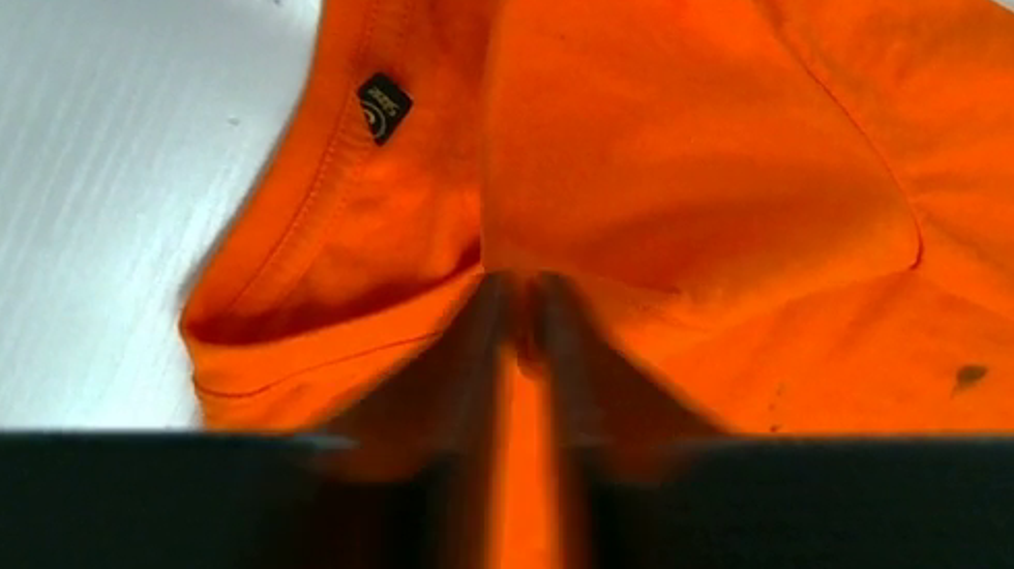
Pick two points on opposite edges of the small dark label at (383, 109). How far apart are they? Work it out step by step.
Real span ≈ 1.4 cm
Edge pixels: (360, 86), (398, 124)
Apparent span = √((398 − 360)² + (124 − 86)²) = 54 px
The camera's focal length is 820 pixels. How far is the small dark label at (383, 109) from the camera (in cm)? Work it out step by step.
Distance = focal length × real span ÷ apparent span = 820 × 1.4 ÷ 54 = 21.3 cm
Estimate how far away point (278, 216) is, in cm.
21.8
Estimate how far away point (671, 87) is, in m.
0.22
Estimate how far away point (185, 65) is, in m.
0.20
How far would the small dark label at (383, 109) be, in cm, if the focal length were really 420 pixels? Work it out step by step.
Distance = focal length × real span ÷ apparent span = 420 × 1.4 ÷ 54 = 10.9 cm
